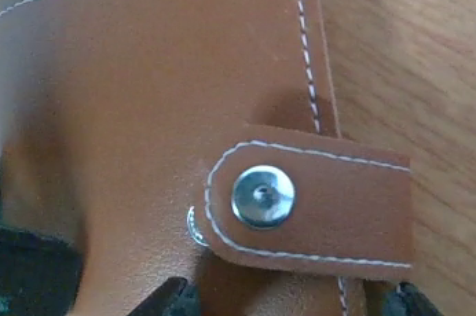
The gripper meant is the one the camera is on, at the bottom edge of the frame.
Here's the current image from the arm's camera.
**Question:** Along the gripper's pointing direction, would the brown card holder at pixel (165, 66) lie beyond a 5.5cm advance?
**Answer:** no

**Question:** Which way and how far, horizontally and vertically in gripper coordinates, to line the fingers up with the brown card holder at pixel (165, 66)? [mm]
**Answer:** Move the gripper 26mm to the left and 34mm up.

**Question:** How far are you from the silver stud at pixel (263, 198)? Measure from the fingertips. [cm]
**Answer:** Distance is 2.5cm.

